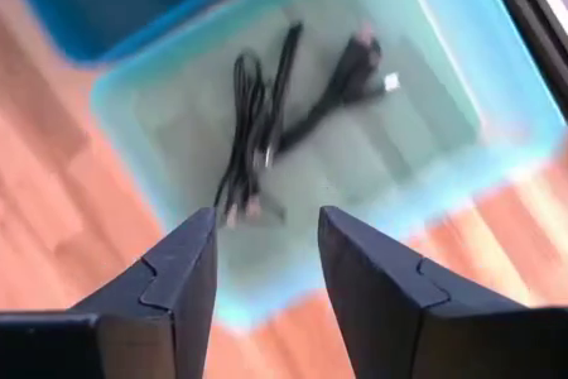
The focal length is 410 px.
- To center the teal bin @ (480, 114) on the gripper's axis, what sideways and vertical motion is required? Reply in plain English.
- The sideways and vertical offset from the gripper's axis to the teal bin @ (480, 114) is 0.180 meters right and 0.026 meters down.
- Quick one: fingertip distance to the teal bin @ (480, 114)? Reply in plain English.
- Measured from the fingertips, the teal bin @ (480, 114) is 0.277 meters away.
